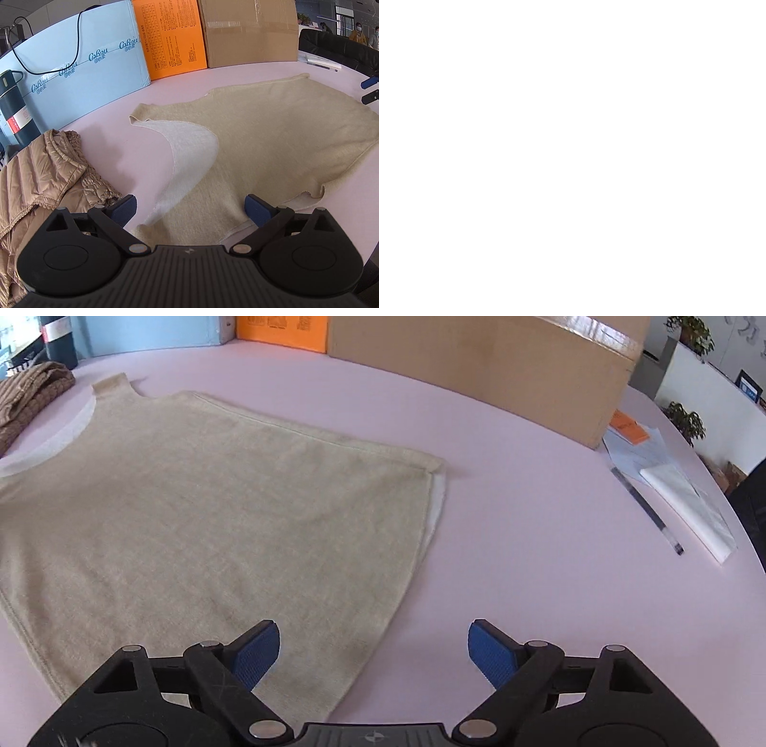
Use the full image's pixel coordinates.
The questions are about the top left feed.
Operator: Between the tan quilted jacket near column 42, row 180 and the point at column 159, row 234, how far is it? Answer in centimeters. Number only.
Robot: 17
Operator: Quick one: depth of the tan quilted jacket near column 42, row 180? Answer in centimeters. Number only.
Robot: 17
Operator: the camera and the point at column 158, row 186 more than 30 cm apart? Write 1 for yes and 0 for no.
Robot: 0
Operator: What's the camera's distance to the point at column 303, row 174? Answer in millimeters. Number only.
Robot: 165
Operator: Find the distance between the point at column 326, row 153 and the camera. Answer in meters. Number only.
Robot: 0.18
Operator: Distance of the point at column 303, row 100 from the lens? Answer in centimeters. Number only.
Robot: 30
